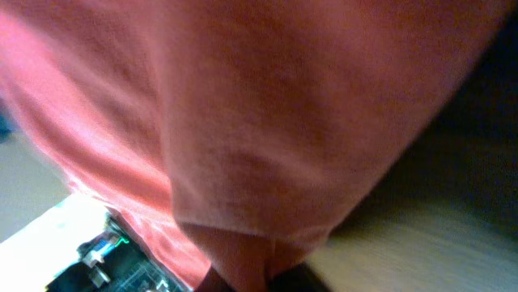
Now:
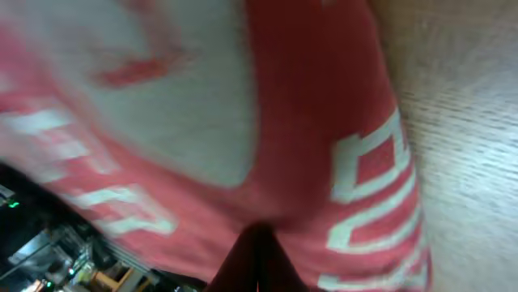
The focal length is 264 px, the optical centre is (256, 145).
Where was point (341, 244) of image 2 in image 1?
out of view
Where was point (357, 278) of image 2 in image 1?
out of view
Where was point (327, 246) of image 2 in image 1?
out of view
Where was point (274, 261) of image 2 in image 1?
on the gripper
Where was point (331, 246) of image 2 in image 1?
out of view
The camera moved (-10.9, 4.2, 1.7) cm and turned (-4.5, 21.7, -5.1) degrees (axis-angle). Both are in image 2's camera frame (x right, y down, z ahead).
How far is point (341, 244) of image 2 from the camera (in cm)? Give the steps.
Same point in image 1: out of view, so can't triangulate
Estimated depth ≈ 12.2 cm
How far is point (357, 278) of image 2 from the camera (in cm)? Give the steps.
Same point in image 1: out of view, so can't triangulate
Estimated depth ≈ 13.2 cm
